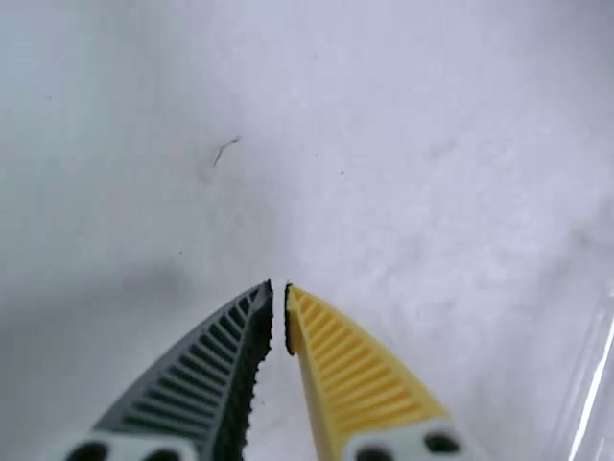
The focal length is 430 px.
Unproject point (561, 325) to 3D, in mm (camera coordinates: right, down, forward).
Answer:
(101, 37, 174)

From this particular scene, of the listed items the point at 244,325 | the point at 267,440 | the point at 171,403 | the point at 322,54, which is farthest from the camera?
the point at 322,54

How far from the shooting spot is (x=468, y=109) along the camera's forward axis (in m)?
0.186

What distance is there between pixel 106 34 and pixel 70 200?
0.065 metres

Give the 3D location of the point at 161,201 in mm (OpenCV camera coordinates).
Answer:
(-52, -11, 155)

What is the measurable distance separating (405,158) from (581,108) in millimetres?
92

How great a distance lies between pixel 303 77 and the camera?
175 mm

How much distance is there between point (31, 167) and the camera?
0.149 m

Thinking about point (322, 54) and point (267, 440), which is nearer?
point (267, 440)

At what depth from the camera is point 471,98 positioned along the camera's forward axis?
0.188 metres

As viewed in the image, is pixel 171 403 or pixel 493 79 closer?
pixel 171 403

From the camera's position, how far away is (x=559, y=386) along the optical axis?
0.168 metres

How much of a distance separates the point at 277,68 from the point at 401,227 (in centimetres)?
8.0

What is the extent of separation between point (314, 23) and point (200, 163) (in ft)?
0.254

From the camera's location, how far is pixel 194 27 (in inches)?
6.72

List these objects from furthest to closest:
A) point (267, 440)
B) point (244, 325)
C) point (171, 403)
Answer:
point (267, 440)
point (244, 325)
point (171, 403)

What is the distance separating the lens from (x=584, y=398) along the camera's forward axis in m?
0.169

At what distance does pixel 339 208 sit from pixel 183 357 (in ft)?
0.287

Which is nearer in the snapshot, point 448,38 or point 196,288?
point 196,288

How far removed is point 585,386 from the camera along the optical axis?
170mm

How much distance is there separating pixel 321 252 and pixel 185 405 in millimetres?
85

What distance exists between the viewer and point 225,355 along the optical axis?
0.334 ft

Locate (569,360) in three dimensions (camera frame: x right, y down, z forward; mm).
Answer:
(103, 51, 171)
